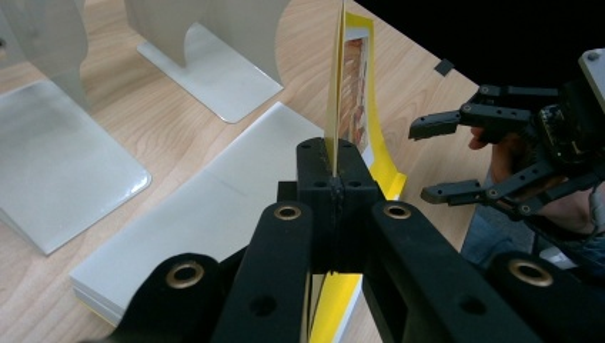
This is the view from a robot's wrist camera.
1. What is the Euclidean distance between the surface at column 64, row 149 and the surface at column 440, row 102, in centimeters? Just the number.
42
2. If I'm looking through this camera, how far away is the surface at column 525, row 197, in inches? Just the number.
9
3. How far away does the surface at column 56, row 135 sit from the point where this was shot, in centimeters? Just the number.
24
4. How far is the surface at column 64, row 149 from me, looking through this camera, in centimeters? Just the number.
24
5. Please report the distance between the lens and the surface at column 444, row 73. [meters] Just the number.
0.47
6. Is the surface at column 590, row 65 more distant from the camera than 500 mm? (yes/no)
No.
